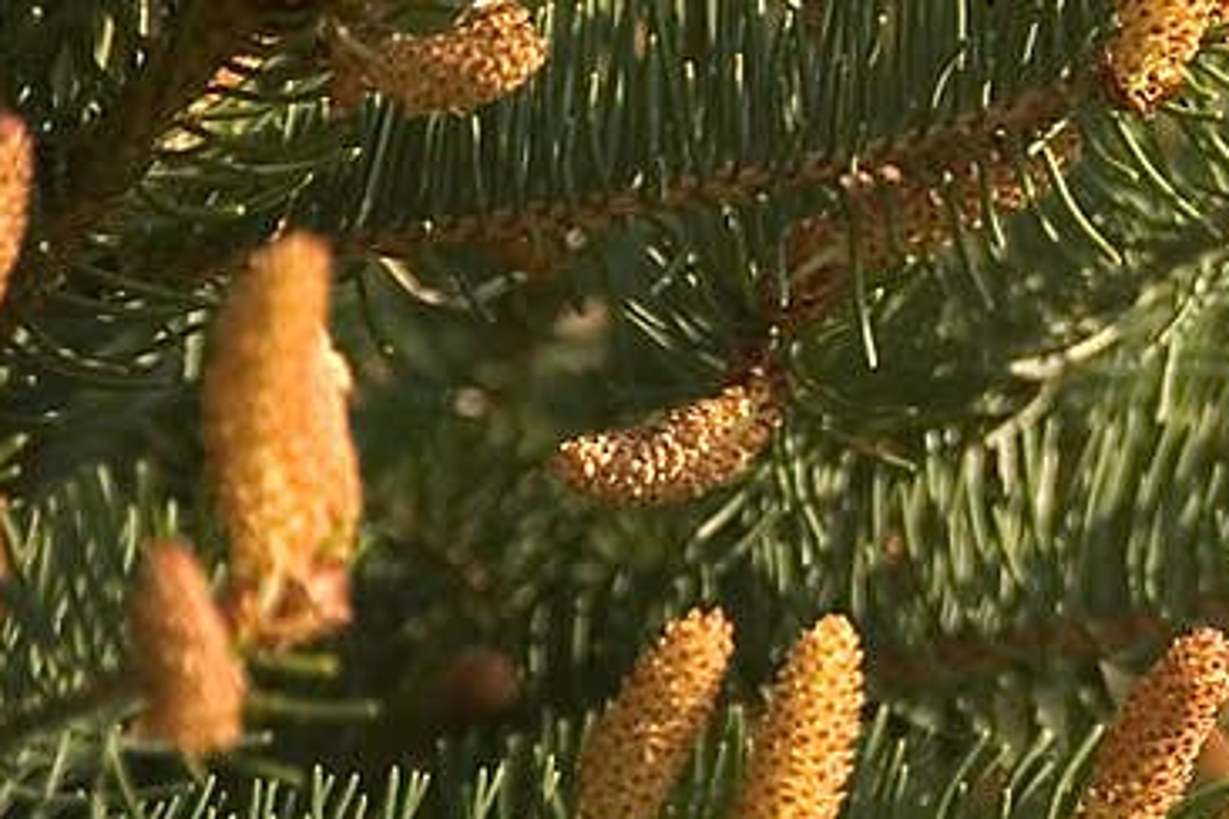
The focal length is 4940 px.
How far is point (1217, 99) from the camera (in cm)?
39.5
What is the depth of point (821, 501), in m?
0.432
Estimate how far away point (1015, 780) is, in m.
0.404
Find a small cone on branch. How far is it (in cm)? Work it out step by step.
Location: (280, 444)
Edges: (273, 239), (287, 642)
Apparent size = sqrt((287 - 273)^2 + (642 - 239)^2) = 403 px
True size ≈ 2.9 cm
Distance from the camera = focal length * true size / apparent size = 4940 * 2.9 / 403 = 35.5 cm
